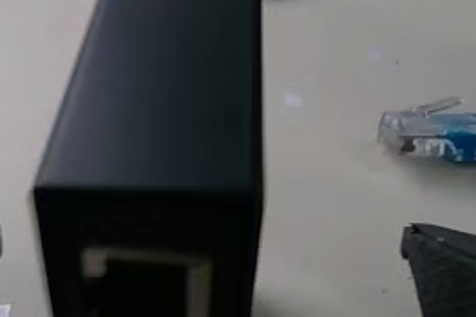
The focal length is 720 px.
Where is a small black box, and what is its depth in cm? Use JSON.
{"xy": [151, 225], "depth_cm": 6.9}
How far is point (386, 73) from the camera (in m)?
0.19
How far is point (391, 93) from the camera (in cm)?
18.7
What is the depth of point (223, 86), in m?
0.08
